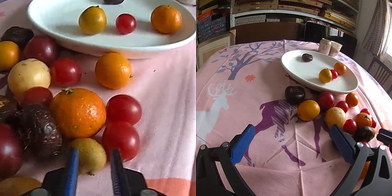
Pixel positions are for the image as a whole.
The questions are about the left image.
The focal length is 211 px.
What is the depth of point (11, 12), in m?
0.352
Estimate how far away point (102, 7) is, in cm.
35.2
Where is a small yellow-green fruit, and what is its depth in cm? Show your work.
Location: (92, 156)
Opposite edges: (84, 138), (96, 173)
Apparent size = sqrt((96 - 84)^2 + (173 - 138)^2) = 37 px
Actual size ≈ 2.7 cm
Depth = focal length * actual size / apparent size = 211 * 2.7 / 37 = 15.4 cm
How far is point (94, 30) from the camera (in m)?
0.261
